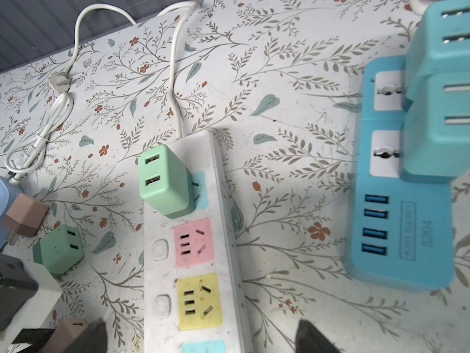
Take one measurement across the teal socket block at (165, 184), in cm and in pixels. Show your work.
Actual span: about 5.5 cm
Endpoints: (161, 144), (169, 217)
Span in pixels = sqrt((169 - 161)^2 + (217 - 144)^2) = 73 px
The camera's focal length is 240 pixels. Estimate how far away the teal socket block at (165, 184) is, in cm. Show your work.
Distance = focal length * actual span / span in pixels = 240 * 5.5 / 73 = 18.1 cm
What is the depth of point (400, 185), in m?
0.152
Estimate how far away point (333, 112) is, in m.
0.219
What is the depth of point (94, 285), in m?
0.255
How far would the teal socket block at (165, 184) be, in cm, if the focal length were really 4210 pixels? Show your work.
Distance = focal length * actual span / span in pixels = 4210 * 5.5 / 73 = 317.2 cm
